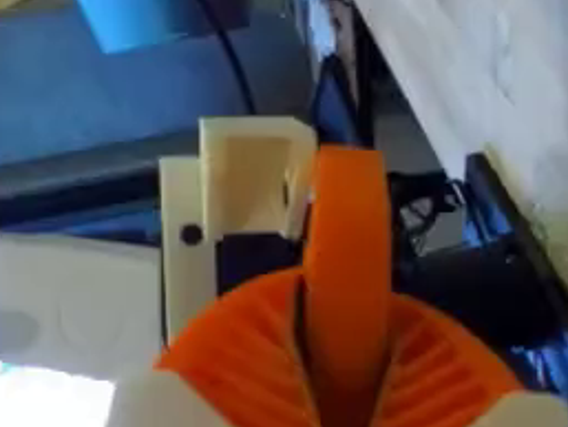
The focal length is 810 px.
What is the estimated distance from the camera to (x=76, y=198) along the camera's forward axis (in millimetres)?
3764

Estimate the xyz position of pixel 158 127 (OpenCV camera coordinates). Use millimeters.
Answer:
(-558, -382, 3676)

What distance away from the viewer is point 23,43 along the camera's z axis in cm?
336.6

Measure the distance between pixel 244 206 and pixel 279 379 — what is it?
0.164m

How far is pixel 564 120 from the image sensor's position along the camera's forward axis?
39.9 centimetres

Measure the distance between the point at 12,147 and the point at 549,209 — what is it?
349.1 centimetres

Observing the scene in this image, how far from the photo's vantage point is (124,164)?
3743mm

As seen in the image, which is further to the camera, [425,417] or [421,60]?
[421,60]

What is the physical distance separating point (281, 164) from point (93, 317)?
0.113m

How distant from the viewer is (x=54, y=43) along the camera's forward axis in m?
3.373

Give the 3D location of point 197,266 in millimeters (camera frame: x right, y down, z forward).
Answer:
(-33, 21, 311)

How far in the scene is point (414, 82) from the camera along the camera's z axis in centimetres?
70.2

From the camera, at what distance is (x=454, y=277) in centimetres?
45.8

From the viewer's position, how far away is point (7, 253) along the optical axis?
36.4 centimetres

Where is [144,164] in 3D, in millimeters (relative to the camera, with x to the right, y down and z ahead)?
(-629, -218, 3741)

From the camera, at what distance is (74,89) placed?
3.507 m

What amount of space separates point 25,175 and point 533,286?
3.540 m

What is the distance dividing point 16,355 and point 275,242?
143mm
